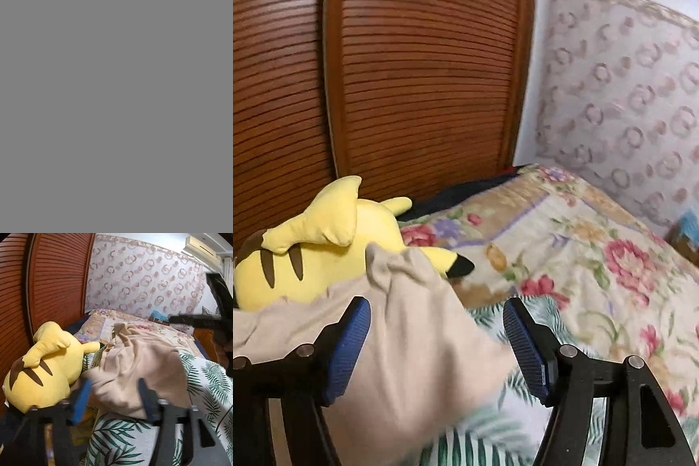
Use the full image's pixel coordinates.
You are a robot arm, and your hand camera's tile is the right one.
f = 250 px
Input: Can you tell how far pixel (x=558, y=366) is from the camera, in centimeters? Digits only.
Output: 7.4
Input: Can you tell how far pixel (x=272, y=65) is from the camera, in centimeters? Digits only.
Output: 34.9
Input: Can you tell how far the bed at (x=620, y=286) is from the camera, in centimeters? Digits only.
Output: 66.8
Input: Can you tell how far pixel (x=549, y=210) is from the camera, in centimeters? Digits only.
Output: 88.7
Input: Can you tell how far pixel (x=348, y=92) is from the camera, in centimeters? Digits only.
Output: 51.8
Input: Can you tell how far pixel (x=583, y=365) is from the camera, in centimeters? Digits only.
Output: 7.1
